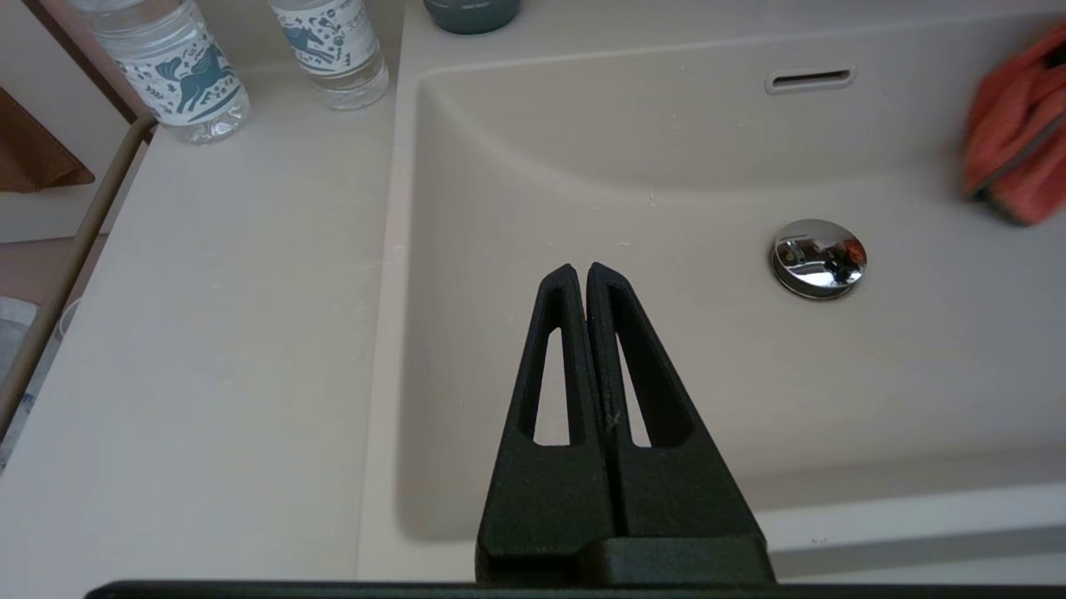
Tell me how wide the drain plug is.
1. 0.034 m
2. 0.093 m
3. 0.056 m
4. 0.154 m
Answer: 3
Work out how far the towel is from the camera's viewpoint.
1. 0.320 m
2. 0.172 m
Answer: 1
